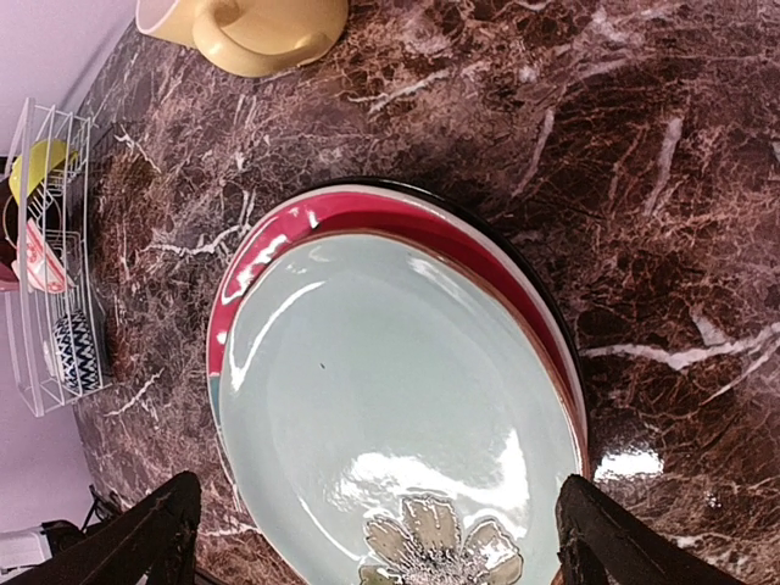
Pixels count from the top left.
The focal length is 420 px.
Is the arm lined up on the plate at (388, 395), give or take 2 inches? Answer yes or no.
yes
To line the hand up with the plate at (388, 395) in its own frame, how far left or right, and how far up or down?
right by 0.1 inches; down by 1.0 inches
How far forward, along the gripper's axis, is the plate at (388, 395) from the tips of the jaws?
2.9 inches
